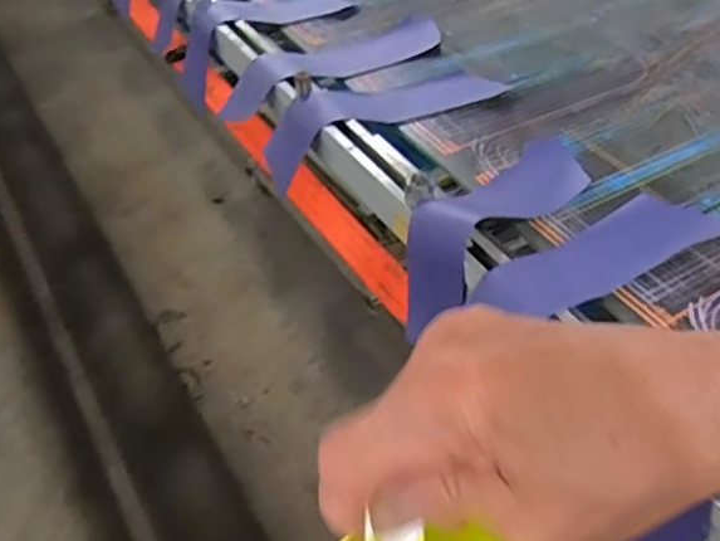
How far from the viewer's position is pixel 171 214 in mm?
1820

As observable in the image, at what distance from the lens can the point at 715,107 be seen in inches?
40.80

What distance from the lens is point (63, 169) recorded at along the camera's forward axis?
6.340 ft

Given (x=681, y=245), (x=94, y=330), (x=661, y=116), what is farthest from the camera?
(x=94, y=330)

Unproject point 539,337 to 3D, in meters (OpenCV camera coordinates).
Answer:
(0.052, 0.020, 0.206)

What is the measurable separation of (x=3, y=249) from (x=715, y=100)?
5.196 feet

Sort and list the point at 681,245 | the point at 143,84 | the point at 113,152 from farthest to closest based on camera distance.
the point at 143,84 > the point at 113,152 > the point at 681,245

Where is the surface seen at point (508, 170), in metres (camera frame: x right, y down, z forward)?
(0.198, -0.134, 0.946)

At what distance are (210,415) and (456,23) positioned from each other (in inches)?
35.75

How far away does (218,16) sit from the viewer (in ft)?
3.886

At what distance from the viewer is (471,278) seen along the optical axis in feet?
2.551

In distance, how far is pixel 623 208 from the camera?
87.9 centimetres

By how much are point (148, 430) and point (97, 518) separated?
0.566 feet

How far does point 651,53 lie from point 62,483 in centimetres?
129.0

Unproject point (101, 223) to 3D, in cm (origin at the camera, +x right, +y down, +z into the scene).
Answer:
(-65.8, -12.0, 181.0)

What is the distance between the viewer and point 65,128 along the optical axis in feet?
6.691

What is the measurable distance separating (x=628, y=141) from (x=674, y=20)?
15.29 inches

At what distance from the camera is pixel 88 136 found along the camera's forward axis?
2009 mm

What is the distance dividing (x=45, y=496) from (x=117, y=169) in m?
0.925

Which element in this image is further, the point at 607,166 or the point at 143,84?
the point at 143,84

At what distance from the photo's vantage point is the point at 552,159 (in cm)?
95.8

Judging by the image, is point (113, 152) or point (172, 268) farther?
point (113, 152)
